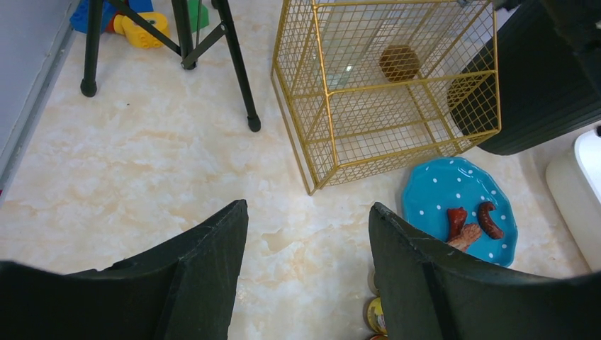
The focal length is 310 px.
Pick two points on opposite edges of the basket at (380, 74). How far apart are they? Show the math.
Actual size ~ 33.8 cm
Edges: (277, 98), (497, 88)
Apparent size = sqrt((497 - 277)**2 + (98 - 88)**2) = 220 px
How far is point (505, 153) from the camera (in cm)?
55.0
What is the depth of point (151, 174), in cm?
40.4
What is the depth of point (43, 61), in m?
0.456
